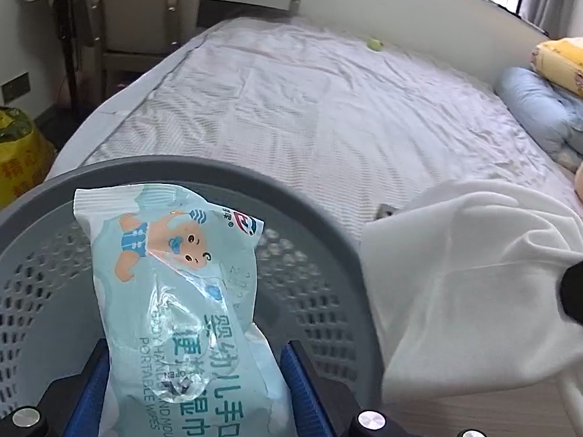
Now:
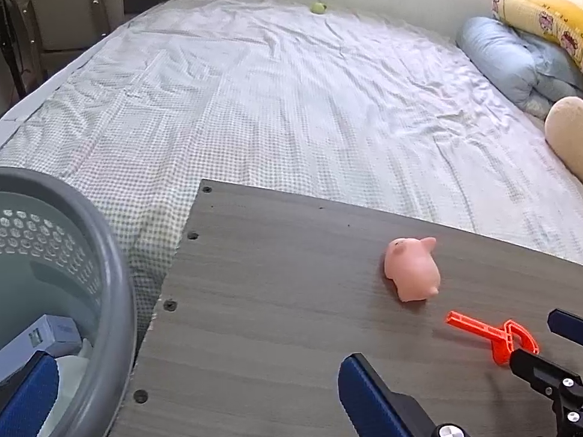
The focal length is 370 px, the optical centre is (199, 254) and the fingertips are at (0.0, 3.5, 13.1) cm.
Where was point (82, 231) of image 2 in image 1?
[322, 237]
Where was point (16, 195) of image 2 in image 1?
[207, 188]
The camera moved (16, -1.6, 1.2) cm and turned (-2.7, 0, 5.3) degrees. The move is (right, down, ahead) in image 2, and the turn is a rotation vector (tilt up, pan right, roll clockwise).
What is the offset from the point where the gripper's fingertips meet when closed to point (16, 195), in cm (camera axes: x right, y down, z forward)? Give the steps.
Same point in image 1: (207, 188)
Lens distortion: too large to triangulate
Depth: about 26.4 cm
Right of the camera: about -14.5 cm
Down from the camera: about -4.7 cm
Offset = (right, down, depth) - fingertips = (-14.5, -4.7, 26.4) - (0.0, 3.5, 13.1) = (-14.5, -8.2, 13.3) cm
If I closed now, would that point be between the fingertips? no
